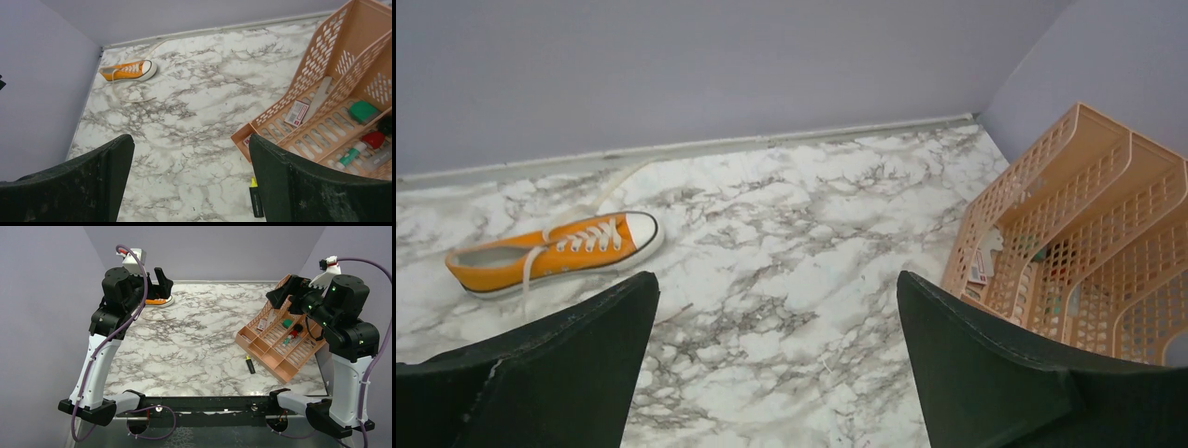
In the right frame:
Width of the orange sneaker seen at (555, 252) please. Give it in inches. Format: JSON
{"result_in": 2.4}
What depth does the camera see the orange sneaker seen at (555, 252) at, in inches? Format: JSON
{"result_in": 20.1}
